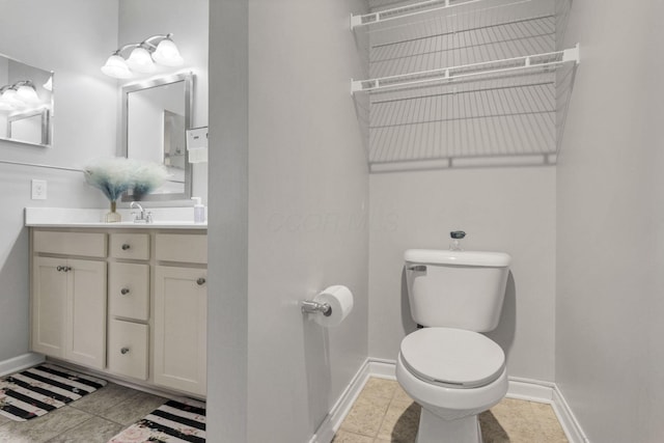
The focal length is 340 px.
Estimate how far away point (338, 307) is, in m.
1.134
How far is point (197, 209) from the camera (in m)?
1.931
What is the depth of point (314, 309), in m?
1.121
